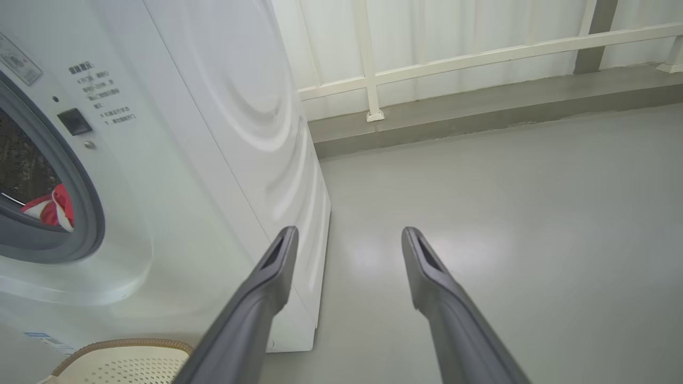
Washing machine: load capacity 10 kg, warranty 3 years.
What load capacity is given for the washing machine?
10 kg
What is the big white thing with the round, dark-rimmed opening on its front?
It is a front-loading washing machine.
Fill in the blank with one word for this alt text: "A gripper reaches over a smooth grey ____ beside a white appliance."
Floor
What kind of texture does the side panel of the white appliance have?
It has raised, wavy, curved ridges molded into it.
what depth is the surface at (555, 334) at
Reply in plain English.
I'd say 410 millimetres.
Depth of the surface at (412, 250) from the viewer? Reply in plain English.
Its depth is about 86 millimetres.
